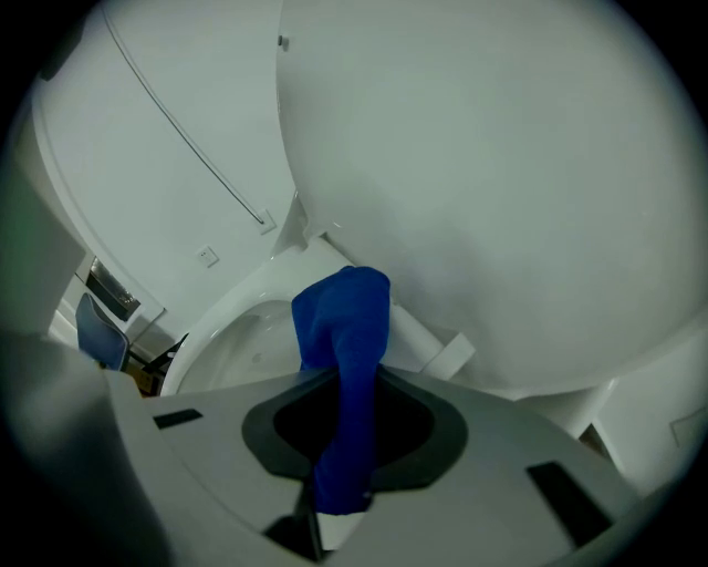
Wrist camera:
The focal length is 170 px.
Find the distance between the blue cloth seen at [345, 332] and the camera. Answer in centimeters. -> ~10.2 cm
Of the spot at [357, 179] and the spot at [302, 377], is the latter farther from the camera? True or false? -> false
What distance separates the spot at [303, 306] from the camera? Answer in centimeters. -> ~13.1 cm
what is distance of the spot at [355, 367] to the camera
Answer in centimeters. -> ~9.3 cm
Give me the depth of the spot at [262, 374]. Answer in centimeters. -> ~28.2 cm
